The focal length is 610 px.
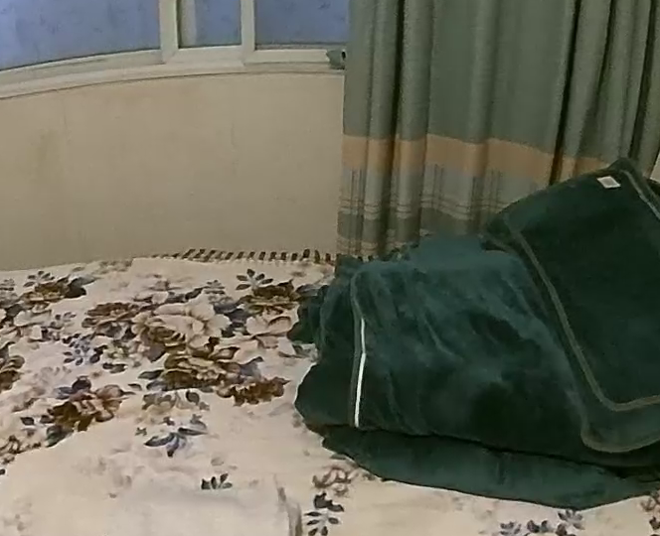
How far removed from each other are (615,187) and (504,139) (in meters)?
0.447

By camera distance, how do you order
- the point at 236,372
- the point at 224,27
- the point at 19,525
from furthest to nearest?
the point at 224,27 → the point at 236,372 → the point at 19,525

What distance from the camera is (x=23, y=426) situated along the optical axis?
96.4 cm

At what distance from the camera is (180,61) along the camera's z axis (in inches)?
63.49

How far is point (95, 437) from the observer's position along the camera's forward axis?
3.116 feet

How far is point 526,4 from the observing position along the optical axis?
1.365 meters

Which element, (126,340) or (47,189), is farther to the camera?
(47,189)

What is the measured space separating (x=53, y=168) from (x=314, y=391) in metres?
1.169

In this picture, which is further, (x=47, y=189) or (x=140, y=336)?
(x=47, y=189)

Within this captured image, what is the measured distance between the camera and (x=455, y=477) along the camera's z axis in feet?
2.831

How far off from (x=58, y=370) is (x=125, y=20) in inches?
42.56

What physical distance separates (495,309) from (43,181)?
1.369 m

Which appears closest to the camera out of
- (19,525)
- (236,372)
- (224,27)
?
(19,525)

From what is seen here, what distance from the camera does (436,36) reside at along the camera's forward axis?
1435 millimetres

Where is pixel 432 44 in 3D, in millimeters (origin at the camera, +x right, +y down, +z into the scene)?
(252, -565, 1442)

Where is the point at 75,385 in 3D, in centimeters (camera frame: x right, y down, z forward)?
(-47.8, 20.6, 106.5)

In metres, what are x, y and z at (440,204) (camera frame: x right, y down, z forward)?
(0.294, -0.175, 1.629)

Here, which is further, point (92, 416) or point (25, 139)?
point (25, 139)

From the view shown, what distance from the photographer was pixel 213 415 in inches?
39.43

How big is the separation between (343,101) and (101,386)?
88.2 centimetres

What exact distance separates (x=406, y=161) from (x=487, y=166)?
22.3 centimetres

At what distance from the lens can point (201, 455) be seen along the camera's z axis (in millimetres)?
924

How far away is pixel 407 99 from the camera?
57.88 inches
